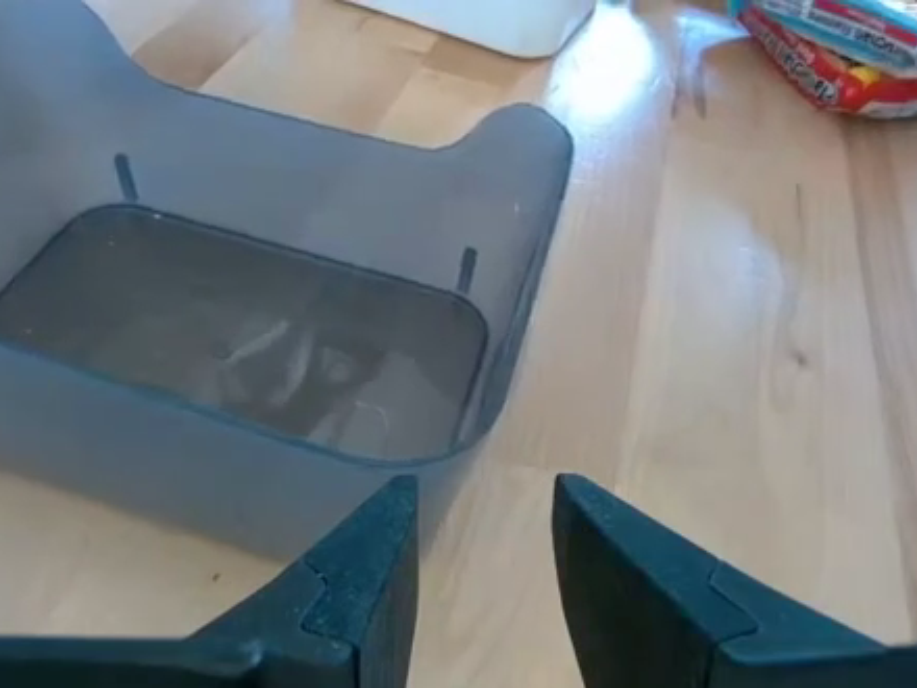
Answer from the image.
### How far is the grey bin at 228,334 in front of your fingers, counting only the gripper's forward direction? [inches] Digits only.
5.5

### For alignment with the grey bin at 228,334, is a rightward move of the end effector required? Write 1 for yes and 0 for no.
0

